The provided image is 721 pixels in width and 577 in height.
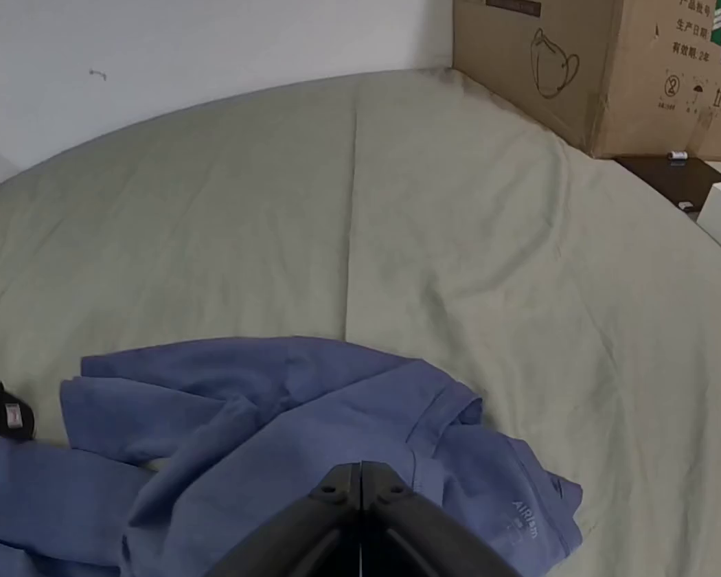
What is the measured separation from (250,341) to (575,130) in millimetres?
607

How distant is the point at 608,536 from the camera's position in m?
0.178

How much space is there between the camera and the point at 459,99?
0.719 meters

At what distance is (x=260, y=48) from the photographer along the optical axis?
2.730ft

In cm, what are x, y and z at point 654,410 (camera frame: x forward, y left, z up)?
(23.5, -22.7, -9.1)

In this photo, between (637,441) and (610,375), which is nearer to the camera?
(637,441)

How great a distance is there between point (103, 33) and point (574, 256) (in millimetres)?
1081

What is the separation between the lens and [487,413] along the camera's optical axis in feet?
0.824

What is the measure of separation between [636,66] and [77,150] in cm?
117.6

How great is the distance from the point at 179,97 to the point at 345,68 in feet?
1.416

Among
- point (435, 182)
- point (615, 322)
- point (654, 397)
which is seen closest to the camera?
point (654, 397)

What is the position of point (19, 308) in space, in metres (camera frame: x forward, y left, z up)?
(0.371, 0.433, -0.019)

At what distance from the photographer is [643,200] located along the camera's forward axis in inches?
17.30

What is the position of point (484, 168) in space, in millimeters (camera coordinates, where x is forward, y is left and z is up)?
(495, -167, 162)

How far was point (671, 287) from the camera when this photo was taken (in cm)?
32.2

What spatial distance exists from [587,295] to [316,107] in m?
0.618

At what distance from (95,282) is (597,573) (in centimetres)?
53.6

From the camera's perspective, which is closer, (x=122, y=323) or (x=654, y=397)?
(x=654, y=397)

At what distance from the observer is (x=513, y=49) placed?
0.660m

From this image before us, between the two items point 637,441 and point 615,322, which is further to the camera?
point 615,322

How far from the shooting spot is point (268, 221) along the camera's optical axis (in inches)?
17.18

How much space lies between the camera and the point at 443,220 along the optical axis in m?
0.414

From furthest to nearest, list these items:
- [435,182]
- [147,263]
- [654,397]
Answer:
1. [435,182]
2. [147,263]
3. [654,397]
